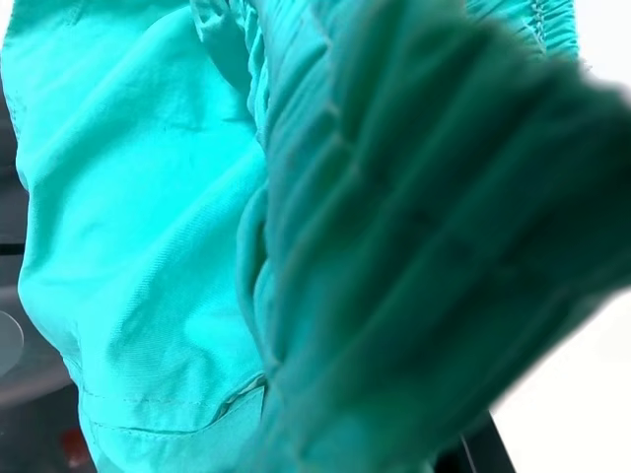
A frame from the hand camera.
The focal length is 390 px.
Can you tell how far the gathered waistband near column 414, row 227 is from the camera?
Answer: roughly 0.081 metres
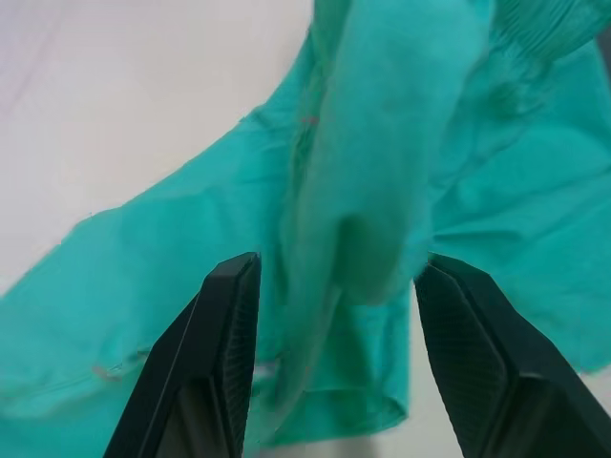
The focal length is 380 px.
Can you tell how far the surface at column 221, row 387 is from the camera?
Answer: roughly 0.063 metres
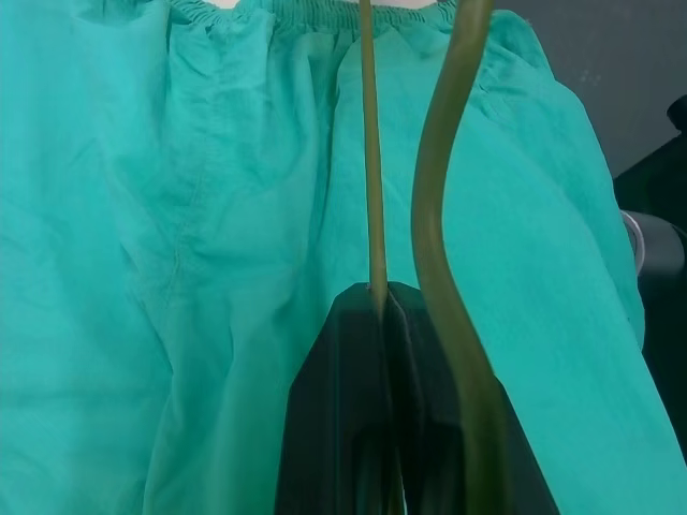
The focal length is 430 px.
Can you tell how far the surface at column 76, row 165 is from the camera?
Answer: roughly 0.167 metres
